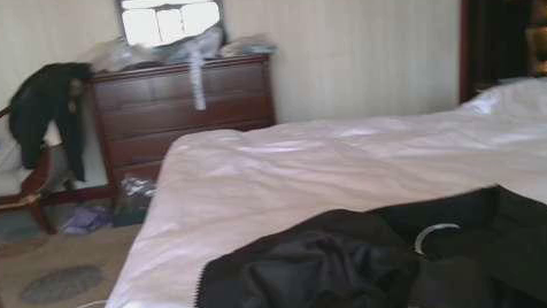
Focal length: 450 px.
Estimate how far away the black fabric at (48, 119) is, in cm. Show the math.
Physical span ≈ 39.5 cm
Endpoints: (9, 117), (80, 121)
Span in pixels = √((80 - 9)² + (121 - 117)²) = 71 px
Distance = focal length · physical span / span in pixels = 450 · 39.5 / 71 = 250.4 cm
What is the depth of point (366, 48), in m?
3.501
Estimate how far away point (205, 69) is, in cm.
288.2
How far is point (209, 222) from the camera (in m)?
0.703
